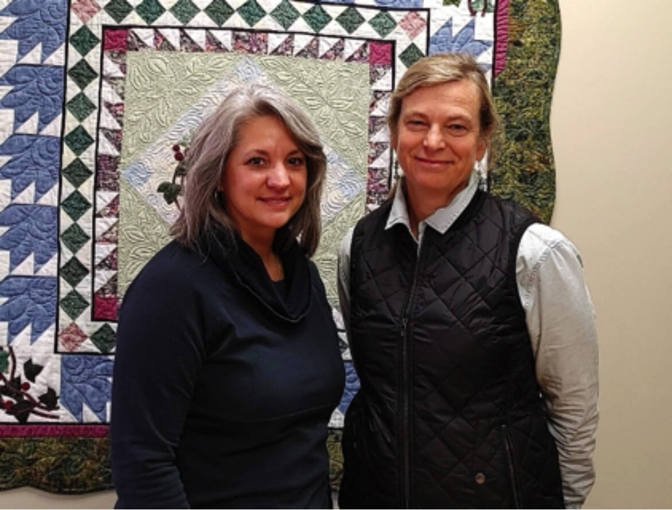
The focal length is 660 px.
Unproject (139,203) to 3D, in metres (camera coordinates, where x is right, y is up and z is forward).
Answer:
(-0.54, 0.14, 1.83)

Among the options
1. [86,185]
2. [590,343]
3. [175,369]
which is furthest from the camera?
[86,185]

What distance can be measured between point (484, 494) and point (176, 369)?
2.05ft

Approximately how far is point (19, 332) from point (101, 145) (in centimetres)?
56

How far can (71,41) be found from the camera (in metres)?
1.81

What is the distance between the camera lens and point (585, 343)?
4.22 ft

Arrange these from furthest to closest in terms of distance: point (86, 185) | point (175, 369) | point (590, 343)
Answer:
point (86, 185), point (590, 343), point (175, 369)

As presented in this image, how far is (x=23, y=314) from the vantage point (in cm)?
181

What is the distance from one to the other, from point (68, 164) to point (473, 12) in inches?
47.7

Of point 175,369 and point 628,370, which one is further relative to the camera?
point 628,370

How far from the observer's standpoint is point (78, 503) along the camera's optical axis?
1822 mm

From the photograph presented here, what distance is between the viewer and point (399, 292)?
4.33ft

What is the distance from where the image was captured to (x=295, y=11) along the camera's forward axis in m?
1.85

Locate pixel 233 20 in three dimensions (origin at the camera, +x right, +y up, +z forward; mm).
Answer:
(-284, 651, 1845)

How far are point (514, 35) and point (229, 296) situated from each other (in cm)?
123

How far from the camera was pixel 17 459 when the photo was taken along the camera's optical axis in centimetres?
179

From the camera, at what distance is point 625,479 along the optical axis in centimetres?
196

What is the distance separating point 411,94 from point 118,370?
77cm

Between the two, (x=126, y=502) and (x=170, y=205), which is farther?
(x=170, y=205)

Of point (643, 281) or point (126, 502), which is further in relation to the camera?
point (643, 281)

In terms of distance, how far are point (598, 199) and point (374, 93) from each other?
721 millimetres

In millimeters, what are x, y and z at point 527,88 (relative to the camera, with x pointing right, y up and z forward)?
(546, 475, 1890)

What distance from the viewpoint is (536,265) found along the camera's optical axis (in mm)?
1255
